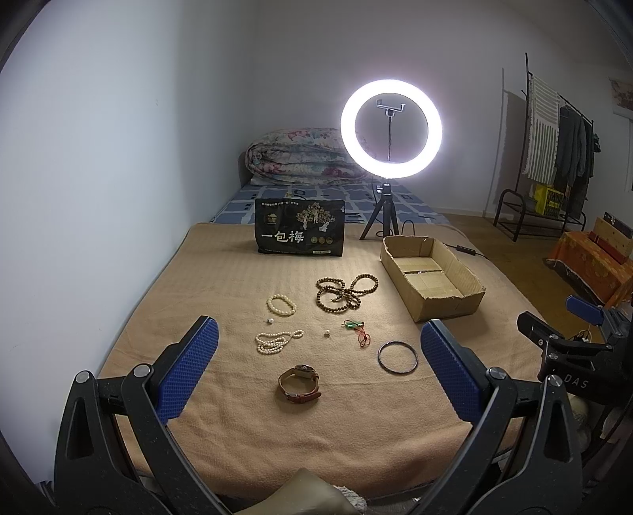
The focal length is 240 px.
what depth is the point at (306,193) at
1.232m
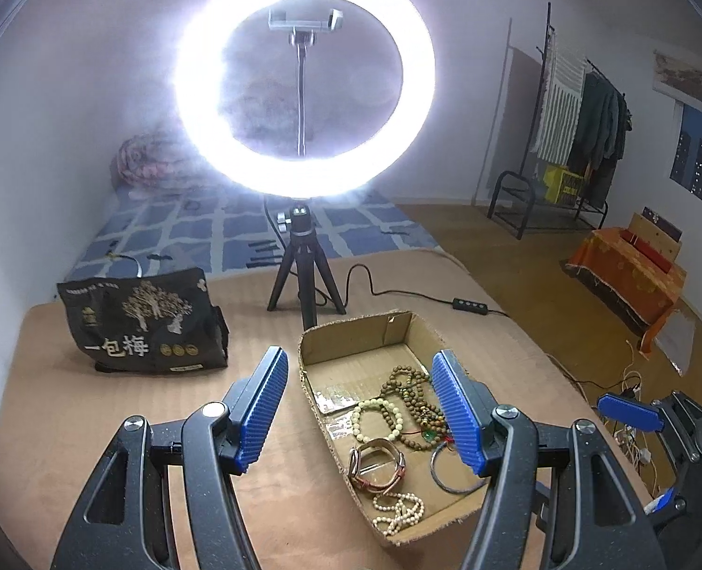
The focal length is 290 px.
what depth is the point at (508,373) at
0.388m
